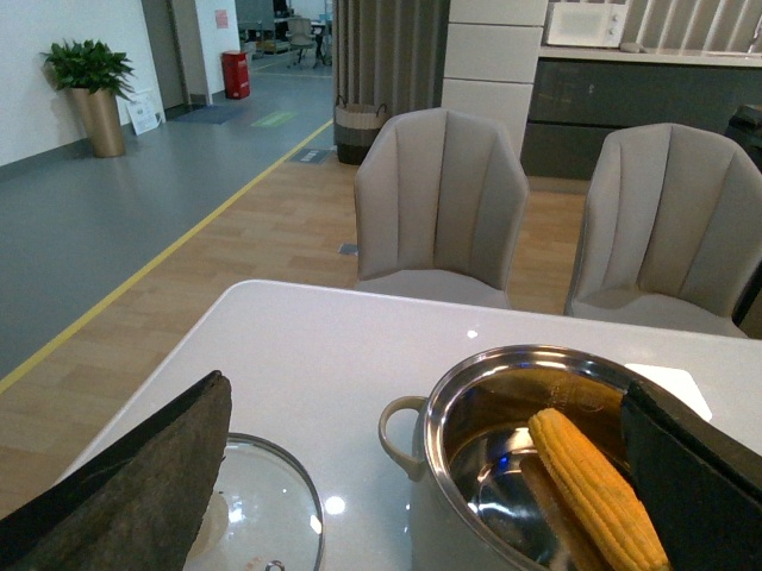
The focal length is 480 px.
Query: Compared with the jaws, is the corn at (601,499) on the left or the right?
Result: right
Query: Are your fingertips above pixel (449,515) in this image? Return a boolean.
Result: True
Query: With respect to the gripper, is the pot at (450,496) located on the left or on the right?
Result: right
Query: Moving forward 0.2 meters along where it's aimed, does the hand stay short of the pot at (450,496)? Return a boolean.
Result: False
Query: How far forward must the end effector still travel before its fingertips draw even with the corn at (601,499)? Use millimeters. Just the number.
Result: 161
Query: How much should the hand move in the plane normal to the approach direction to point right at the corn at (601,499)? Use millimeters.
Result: right by 165; down by 256
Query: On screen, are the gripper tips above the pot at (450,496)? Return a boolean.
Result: True
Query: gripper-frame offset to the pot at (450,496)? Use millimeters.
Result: right by 39; down by 208; forward by 129
